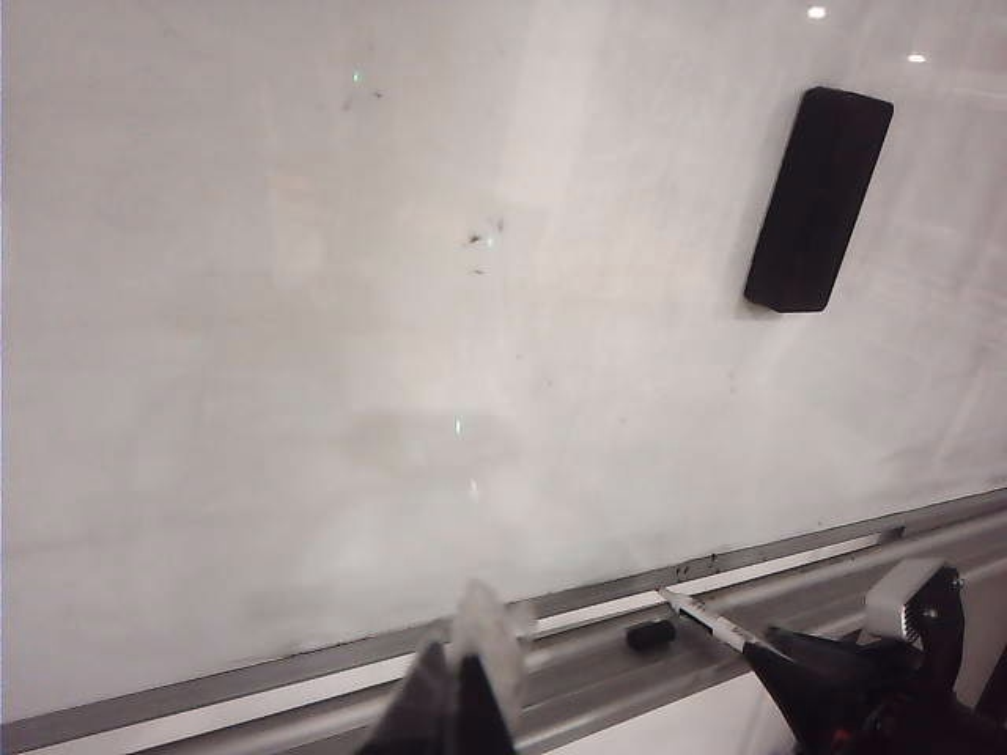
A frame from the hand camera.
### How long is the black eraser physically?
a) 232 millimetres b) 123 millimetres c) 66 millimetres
b

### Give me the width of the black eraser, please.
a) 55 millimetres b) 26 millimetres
a

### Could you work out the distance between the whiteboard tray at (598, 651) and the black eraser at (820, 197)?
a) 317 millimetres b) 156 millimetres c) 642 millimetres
a

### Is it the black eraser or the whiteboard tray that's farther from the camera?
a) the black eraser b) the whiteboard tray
b

